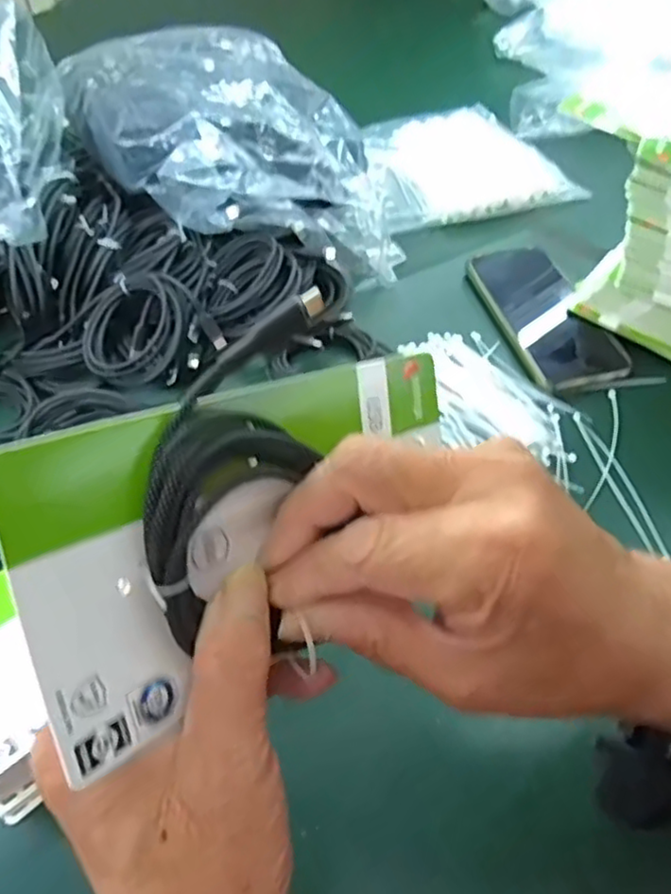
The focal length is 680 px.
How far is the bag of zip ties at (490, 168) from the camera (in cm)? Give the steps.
Endpoints: (386, 226), (588, 191)
Physical size ≈ 21.3 cm
Size in pixels = √((588 - 386)² + (226 - 191)²) = 205 px
Depth = focal length · physical size / size in pixels = 680 · 21.3 / 205 = 70.7 cm
